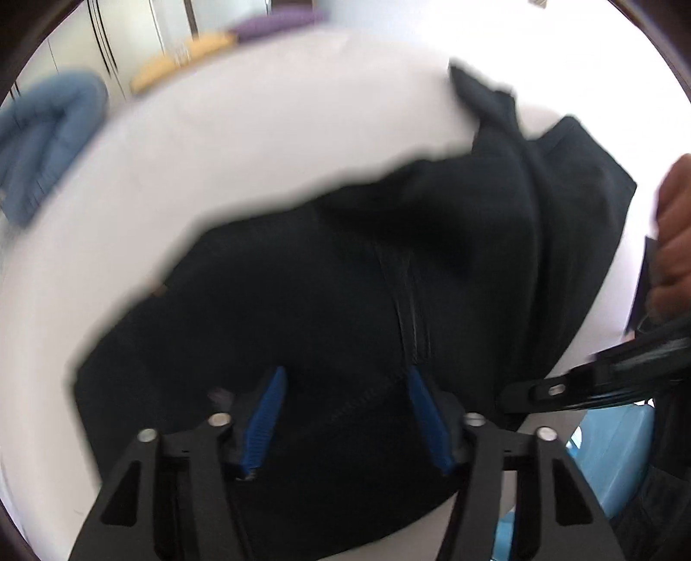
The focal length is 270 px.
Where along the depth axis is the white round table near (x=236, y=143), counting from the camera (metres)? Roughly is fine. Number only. 0.25
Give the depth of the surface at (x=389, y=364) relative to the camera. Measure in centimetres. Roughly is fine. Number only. 14
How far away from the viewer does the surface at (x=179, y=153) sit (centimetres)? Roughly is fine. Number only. 26
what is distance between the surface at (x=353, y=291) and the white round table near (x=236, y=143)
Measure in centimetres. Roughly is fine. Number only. 24
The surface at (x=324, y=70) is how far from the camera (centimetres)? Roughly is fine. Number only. 34
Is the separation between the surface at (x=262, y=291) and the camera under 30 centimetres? Yes
